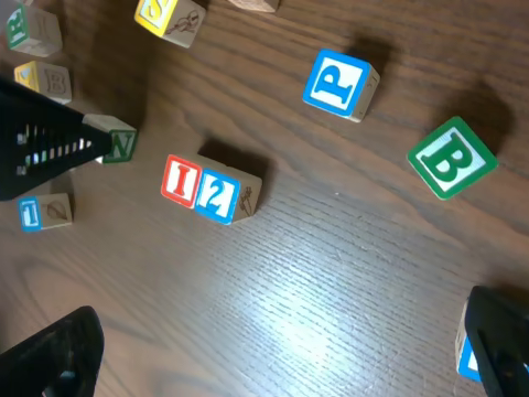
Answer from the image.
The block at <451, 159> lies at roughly 17 centimetres from the camera.
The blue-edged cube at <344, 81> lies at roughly 19 centimetres from the camera.
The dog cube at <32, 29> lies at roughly 30 centimetres from the camera.
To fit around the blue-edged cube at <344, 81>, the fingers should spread 4 centimetres.
